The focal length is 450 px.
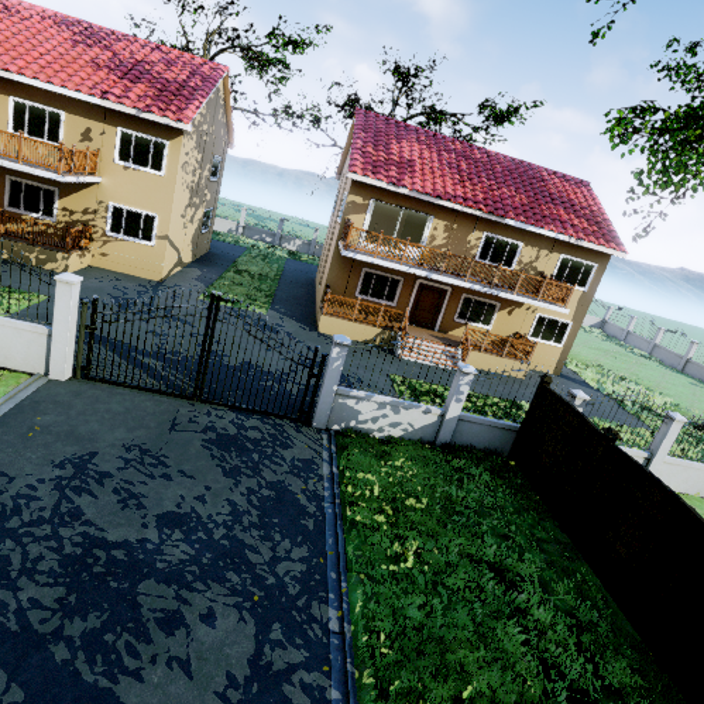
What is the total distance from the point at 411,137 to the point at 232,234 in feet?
64.0

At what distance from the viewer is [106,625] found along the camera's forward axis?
5874 mm

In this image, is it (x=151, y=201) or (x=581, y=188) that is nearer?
(x=151, y=201)

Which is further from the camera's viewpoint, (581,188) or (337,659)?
(581,188)

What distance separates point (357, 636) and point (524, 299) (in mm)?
15356

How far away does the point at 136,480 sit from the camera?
835 cm

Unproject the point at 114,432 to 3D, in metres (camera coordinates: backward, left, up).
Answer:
(-9.48, 4.91, -1.65)

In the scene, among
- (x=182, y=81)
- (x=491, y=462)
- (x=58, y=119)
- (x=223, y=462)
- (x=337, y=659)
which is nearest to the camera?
(x=337, y=659)

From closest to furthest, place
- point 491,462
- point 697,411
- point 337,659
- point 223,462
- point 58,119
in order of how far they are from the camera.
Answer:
point 337,659 → point 223,462 → point 491,462 → point 58,119 → point 697,411

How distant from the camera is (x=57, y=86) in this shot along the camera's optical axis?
54.9ft

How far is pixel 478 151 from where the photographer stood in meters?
23.5

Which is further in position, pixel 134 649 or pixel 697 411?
pixel 697 411

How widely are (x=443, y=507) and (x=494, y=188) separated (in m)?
16.5

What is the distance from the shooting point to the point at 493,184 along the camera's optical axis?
2127cm

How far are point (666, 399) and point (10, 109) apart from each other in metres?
32.9

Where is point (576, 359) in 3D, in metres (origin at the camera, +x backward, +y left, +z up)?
(-28.03, -13.98, -0.39)

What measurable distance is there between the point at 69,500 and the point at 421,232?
2490 centimetres

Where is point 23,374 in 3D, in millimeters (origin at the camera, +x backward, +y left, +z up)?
(-10648, 7680, -507)

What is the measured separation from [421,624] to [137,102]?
19722 millimetres

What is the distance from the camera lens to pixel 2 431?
8.65 metres

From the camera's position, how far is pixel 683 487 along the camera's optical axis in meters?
13.8

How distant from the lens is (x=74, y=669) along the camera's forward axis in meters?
5.33

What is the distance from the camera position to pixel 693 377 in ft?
108
